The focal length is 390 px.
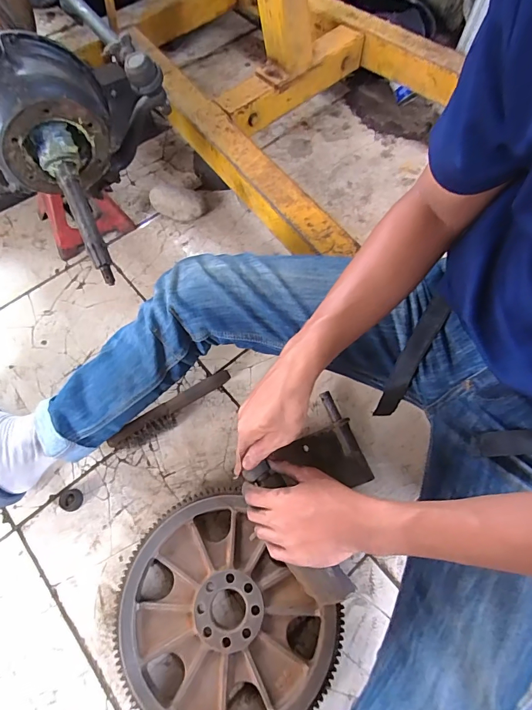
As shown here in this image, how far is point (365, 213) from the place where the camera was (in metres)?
0.898

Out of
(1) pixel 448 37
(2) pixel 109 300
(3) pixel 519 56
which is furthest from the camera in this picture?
(1) pixel 448 37

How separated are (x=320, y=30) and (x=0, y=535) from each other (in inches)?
49.60

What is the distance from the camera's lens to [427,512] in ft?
1.145

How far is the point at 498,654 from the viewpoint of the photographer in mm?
360

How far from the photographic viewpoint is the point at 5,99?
18.61 inches

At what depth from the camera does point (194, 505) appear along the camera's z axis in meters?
0.596

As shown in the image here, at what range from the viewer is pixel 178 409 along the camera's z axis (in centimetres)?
70.0

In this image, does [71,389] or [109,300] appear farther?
[109,300]

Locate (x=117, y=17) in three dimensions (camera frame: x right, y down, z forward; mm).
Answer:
(-342, -778, 890)

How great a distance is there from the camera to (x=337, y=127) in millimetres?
994

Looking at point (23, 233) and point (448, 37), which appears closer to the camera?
point (23, 233)

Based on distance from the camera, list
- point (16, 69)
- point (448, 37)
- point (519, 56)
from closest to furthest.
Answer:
point (519, 56) → point (16, 69) → point (448, 37)

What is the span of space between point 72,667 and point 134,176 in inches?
38.46

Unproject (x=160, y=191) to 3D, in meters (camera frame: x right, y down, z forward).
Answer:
(-0.232, -0.358, 0.844)

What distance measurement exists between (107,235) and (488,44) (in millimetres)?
812

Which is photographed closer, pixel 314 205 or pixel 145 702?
pixel 145 702

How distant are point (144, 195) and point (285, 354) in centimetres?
73.4

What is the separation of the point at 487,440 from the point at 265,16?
879mm

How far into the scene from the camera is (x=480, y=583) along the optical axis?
0.385 meters

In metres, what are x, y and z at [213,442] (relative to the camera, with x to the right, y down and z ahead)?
(-0.094, 0.156, 0.686)

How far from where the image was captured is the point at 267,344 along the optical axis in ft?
1.730

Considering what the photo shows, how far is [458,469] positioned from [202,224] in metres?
0.725
